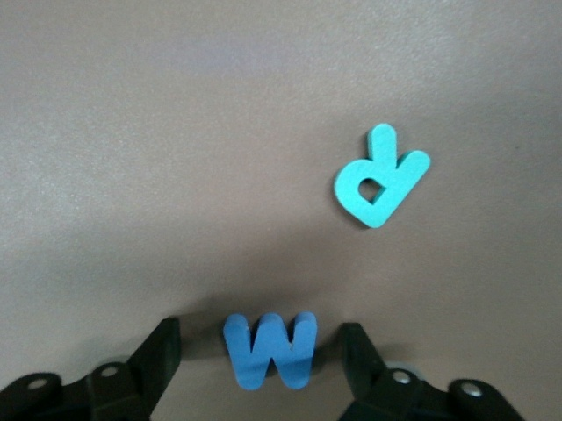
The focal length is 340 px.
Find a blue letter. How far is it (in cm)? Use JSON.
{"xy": [291, 357], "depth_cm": 14.0}
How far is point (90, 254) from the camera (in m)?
0.142
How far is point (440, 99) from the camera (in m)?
0.127
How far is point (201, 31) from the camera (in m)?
0.126
